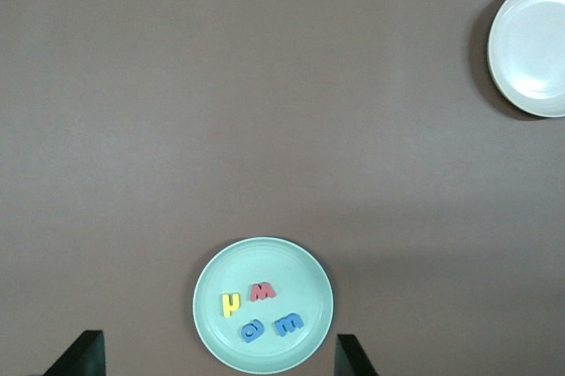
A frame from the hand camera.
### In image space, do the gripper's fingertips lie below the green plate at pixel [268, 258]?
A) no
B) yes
B

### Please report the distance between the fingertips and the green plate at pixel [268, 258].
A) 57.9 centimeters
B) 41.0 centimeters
B

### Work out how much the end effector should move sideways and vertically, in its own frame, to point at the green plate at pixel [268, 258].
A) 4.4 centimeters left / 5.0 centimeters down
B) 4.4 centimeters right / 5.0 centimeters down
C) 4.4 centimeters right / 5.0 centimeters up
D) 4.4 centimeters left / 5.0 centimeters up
B

